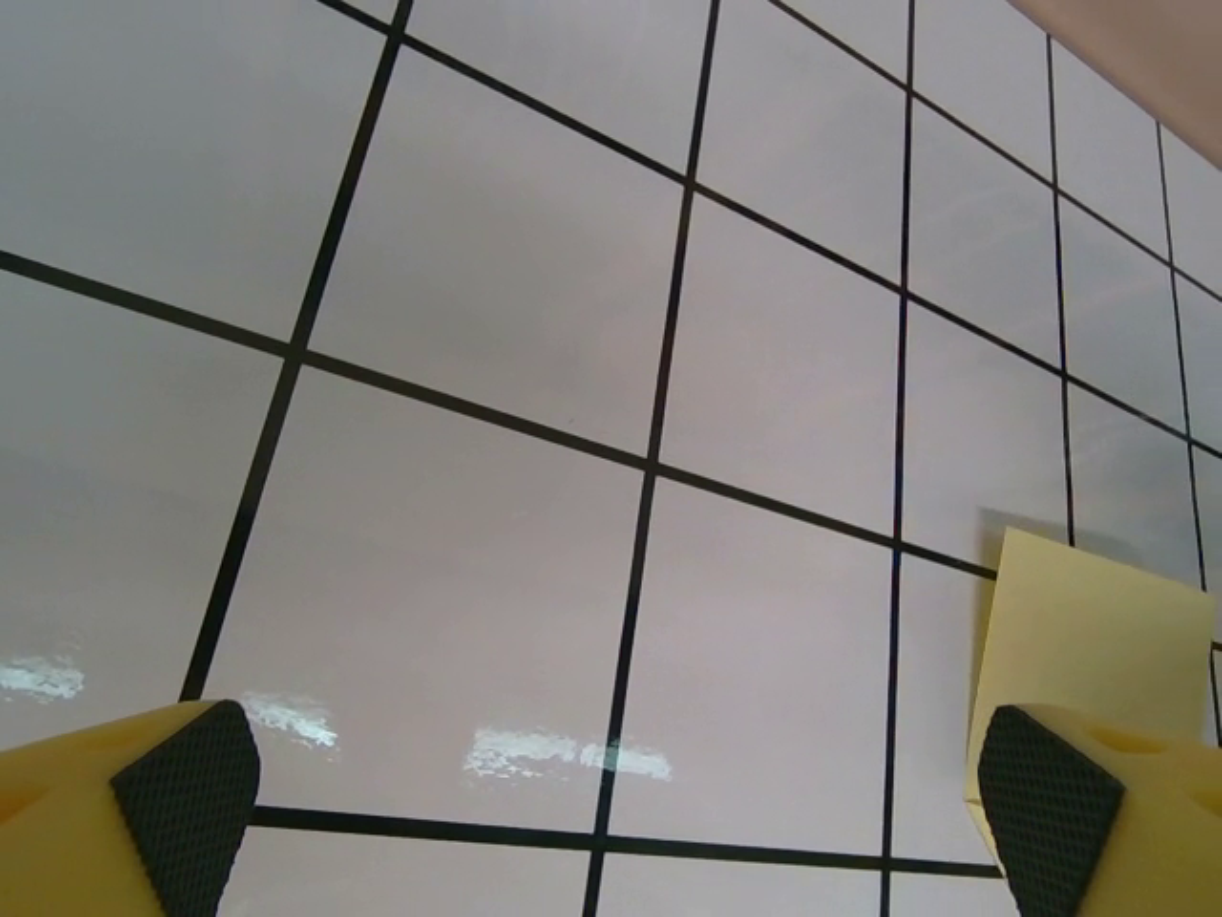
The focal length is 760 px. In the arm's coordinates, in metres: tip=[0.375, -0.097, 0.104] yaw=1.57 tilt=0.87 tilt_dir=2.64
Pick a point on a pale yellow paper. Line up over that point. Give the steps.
Pale yellow paper: pixel (1093, 635)
Going straight down, the gripper lands at: (413, 708)
Error right in the image ≈ 0.261 m
Error up in the image ≈ 0.022 m
Image right, in the arm's axes = (cos(yaw), sin(yaw)) = (cos(1.57), sin(1.57)) = (0.001, 1.000)
Image up, in the arm's axes = (-sin(yaw), cos(yaw)) = (-1.000, 0.001)
Move = error right × image right + error up × image up = 0.261 × (0.001, 1.000) + 0.022 × (-1.000, 0.001) = (-0.022, 0.261) m
Goal = tip + move = (0.375, -0.097) + (-0.022, 0.261) = (0.353, 0.164) m
Distance to move = √((-0.022)² + 0.261²) = 0.262 m
Already lined up (within 0.02 m)? 0.262 ≥ 0.02, so no
